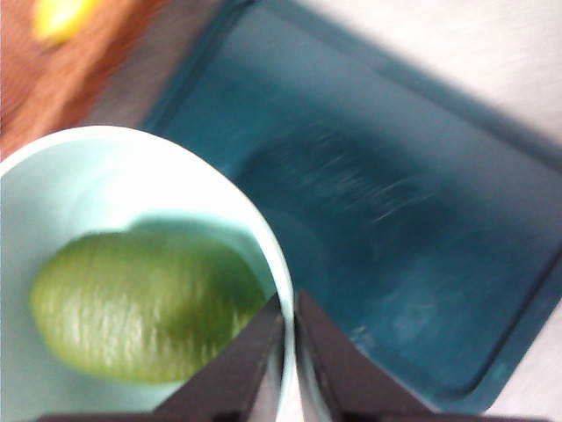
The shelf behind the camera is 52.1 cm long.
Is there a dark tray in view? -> Yes, there is a dark blue-green tray.
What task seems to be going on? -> Picking up or moving a bowl
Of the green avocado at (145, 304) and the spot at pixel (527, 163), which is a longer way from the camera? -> the spot at pixel (527, 163)
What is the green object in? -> The green object is in a pale mint bowl.
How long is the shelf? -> 52.1 cm
